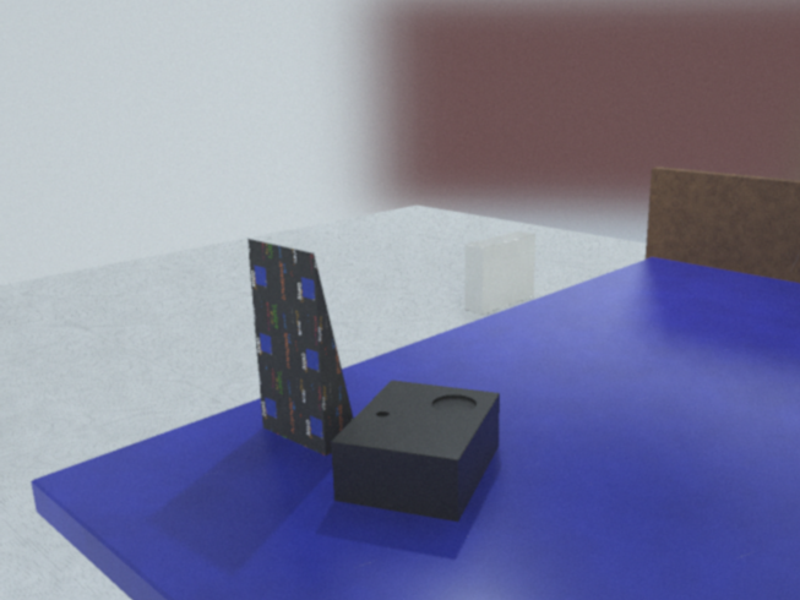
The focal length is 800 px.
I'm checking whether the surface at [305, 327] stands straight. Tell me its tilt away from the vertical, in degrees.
0

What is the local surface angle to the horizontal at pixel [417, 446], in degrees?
0

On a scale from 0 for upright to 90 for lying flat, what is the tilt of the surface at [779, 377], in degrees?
90

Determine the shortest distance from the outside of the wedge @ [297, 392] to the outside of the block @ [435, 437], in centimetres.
2.1

